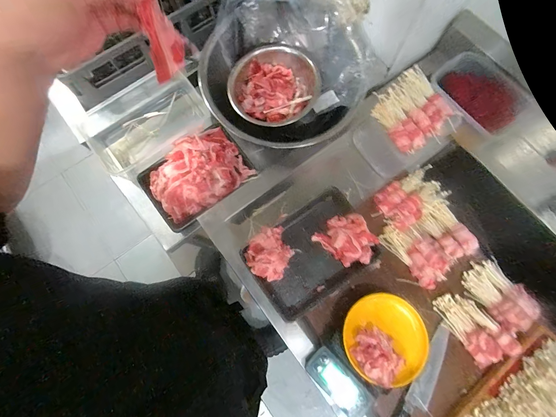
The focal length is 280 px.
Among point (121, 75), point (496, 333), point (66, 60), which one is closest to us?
point (66, 60)

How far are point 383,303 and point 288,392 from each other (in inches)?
41.79

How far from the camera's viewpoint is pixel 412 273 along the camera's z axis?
56.1 centimetres

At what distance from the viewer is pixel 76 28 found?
237mm

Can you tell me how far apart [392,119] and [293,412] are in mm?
1312

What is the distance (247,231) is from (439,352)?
17.53 inches

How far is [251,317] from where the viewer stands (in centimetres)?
128.4

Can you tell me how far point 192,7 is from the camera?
0.627 m

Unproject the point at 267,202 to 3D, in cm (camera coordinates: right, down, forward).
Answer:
(-2.2, -1.4, 61.1)

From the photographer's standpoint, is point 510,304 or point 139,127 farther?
point 139,127

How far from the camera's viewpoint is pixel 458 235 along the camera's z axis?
0.549 metres

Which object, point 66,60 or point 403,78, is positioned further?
point 403,78

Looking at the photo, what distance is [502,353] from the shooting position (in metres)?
0.485

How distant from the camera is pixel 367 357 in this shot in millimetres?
470

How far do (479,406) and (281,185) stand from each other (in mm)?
547

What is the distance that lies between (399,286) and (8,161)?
0.634 metres

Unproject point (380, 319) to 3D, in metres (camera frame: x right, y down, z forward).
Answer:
(0.186, 0.202, 0.506)

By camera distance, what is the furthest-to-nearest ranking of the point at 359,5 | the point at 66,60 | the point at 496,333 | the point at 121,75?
1. the point at 121,75
2. the point at 359,5
3. the point at 496,333
4. the point at 66,60

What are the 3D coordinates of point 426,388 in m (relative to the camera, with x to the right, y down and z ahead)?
(0.274, 0.332, 0.512)

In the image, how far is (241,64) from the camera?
2.072 ft

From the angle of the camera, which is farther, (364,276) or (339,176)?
(339,176)

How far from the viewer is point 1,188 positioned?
0.322m

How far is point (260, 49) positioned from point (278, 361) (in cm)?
134.3
